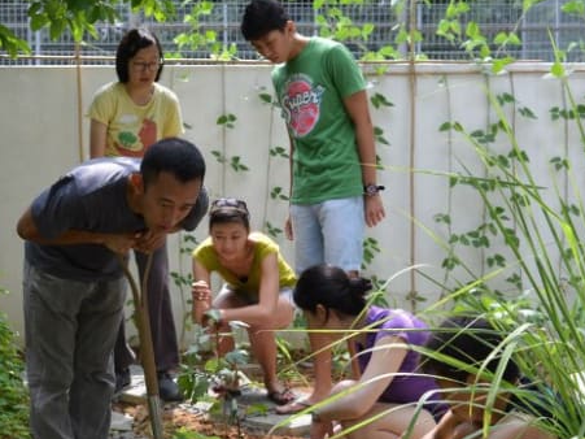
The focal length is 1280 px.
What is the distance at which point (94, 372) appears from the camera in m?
3.92

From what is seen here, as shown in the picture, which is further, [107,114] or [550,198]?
[550,198]

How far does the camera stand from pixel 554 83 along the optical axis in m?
7.12

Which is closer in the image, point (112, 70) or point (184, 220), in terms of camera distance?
point (184, 220)

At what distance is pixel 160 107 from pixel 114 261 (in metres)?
1.95

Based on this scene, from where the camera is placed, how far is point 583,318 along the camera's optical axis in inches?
97.4

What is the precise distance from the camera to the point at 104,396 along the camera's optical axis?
3.95 metres

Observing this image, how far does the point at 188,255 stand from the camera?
700 centimetres

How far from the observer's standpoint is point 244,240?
5.11m

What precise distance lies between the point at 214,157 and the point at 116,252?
11.4 ft

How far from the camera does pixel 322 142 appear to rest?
17.5ft

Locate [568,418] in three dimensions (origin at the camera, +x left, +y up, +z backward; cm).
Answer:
(-47, -34, -219)

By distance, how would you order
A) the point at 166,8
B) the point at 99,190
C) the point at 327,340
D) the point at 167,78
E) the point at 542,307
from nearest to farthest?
the point at 542,307 < the point at 99,190 < the point at 327,340 < the point at 166,8 < the point at 167,78

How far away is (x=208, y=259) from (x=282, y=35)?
97 centimetres

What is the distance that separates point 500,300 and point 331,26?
17.2ft

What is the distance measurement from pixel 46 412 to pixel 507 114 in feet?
13.6

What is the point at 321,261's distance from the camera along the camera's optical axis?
542 cm

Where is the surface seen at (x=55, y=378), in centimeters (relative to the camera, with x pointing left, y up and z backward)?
(69, -46, -375)

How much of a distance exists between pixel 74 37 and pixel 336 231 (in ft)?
5.17

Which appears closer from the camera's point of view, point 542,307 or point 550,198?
point 542,307

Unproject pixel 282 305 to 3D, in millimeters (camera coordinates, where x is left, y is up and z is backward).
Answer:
(42, -347, -5172)

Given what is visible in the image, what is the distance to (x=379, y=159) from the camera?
268 inches

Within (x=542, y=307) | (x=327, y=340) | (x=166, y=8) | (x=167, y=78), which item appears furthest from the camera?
(x=167, y=78)
